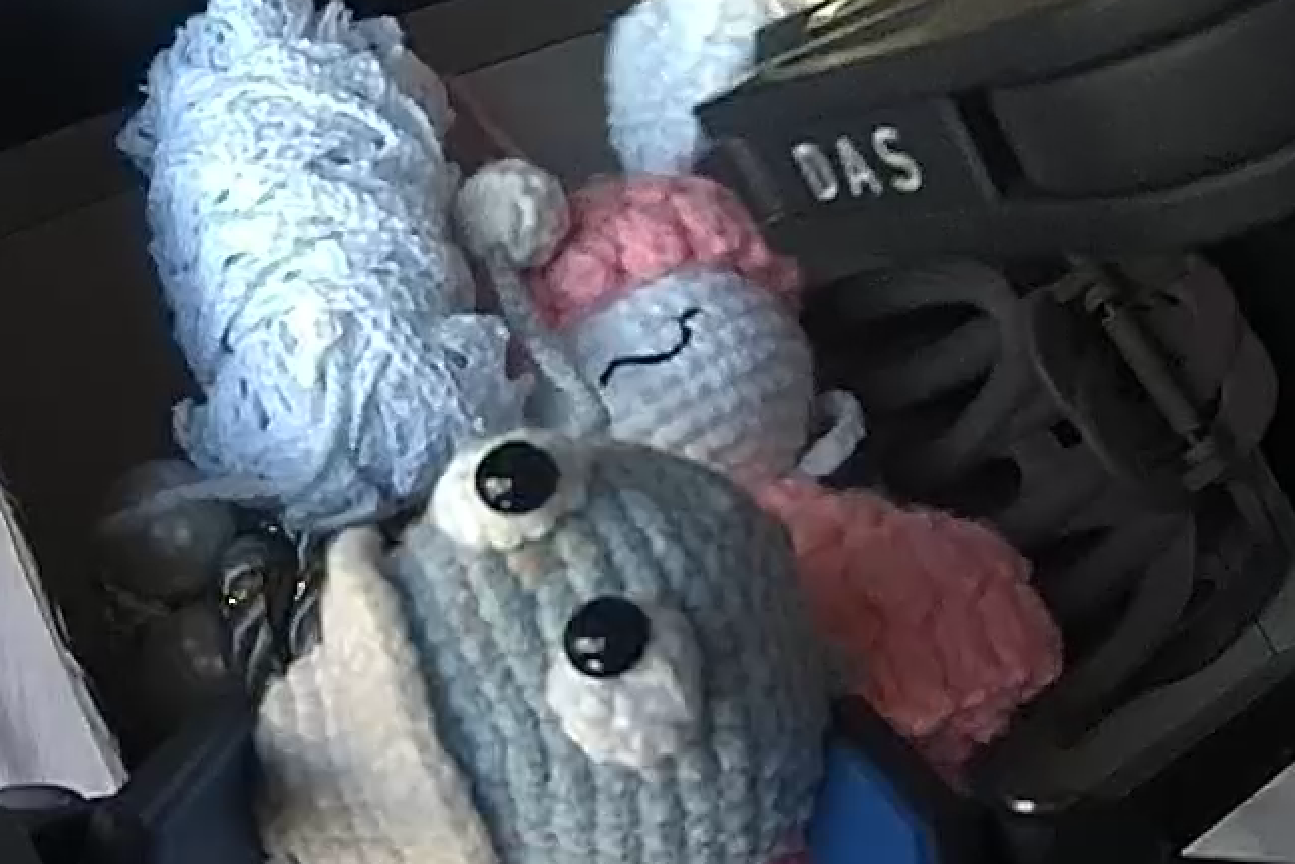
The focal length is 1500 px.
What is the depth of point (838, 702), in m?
0.134
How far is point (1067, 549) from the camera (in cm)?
21.8
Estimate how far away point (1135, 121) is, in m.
0.104
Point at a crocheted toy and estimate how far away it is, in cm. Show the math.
Pixel: (545, 726)
Endpoints: (259, 711), (812, 799)
Size in pixels = √((812 − 259)² + (799 − 711)²) = 560 px
Real size ≈ 5.0 cm
Depth = focal length × real size / size in pixels = 1500 × 5.0 / 560 = 13.4 cm
